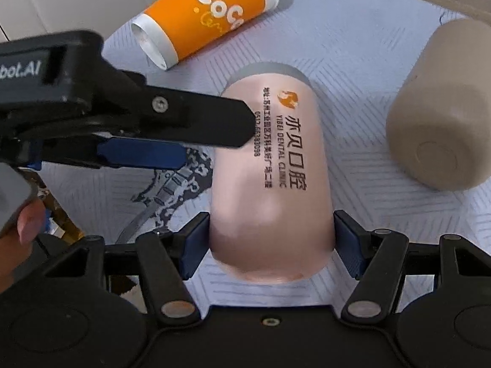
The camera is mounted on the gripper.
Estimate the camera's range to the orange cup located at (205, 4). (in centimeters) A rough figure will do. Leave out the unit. 26
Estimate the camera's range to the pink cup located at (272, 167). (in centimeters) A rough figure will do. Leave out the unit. 13
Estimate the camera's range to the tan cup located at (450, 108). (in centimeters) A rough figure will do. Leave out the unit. 14
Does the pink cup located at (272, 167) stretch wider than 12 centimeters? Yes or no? no
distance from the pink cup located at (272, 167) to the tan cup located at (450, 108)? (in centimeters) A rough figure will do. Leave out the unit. 10
